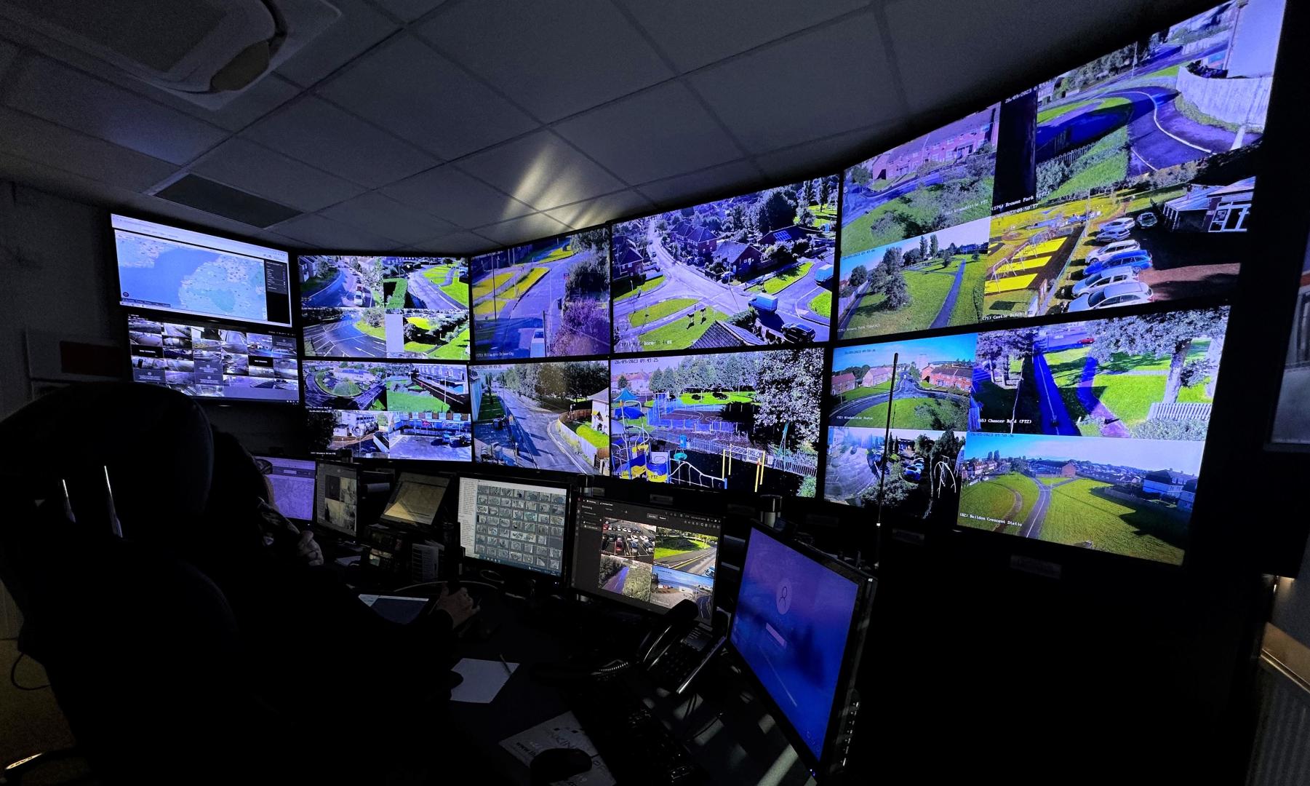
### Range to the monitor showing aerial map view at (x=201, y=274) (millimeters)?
2640 mm

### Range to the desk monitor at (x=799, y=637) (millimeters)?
858 mm

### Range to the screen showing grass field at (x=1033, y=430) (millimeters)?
1361 mm

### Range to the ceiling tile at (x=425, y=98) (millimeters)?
1659 mm

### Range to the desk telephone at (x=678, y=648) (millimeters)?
1118 mm

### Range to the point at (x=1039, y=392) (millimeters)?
1359 mm

